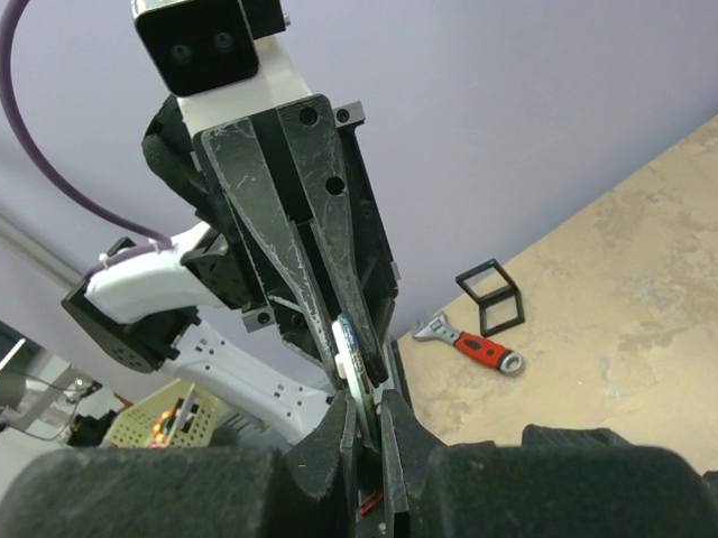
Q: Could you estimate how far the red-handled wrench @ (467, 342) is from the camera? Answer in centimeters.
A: 73.1 centimeters
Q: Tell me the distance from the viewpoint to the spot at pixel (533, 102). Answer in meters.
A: 0.725 meters
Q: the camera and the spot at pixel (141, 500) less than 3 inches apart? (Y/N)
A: Y
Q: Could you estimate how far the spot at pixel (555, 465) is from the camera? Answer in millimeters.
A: 32 millimeters
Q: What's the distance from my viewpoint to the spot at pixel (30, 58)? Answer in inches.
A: 25.7 inches
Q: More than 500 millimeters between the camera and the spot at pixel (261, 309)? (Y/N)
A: N
